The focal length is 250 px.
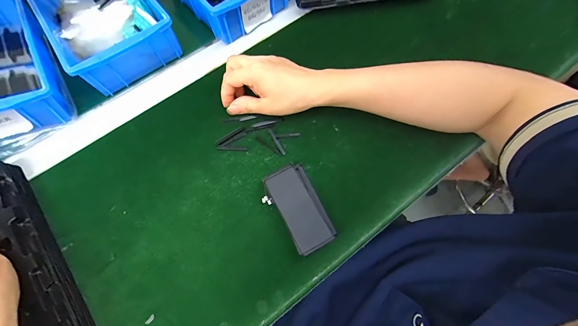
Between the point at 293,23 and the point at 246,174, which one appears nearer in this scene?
the point at 246,174

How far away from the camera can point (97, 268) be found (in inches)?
10.95

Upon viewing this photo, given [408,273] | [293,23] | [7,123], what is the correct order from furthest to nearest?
[293,23], [7,123], [408,273]

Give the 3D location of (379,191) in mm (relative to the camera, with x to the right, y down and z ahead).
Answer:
(108, 34, 305)

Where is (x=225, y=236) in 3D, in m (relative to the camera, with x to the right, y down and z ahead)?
(-0.072, 0.082, 0.287)

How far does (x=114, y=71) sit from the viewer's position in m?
0.327

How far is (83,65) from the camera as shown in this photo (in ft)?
0.973

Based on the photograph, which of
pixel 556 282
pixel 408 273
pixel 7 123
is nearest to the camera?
pixel 556 282

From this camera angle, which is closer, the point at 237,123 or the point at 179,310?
the point at 179,310

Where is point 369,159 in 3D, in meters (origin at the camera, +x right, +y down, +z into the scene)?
(0.100, -0.004, 0.317)

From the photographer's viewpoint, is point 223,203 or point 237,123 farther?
point 237,123

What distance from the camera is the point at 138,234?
290mm

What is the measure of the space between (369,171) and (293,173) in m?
0.095

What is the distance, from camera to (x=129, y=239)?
288 millimetres

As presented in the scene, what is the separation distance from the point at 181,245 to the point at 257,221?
8.8 cm

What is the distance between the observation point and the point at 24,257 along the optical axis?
0.257 m

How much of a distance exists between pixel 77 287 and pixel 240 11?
0.383 metres

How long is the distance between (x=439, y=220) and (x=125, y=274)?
0.343m

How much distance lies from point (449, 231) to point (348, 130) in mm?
155

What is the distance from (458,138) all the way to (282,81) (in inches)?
8.95

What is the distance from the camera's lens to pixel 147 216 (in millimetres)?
297

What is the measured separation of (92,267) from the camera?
27.8 cm

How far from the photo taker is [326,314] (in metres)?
0.368
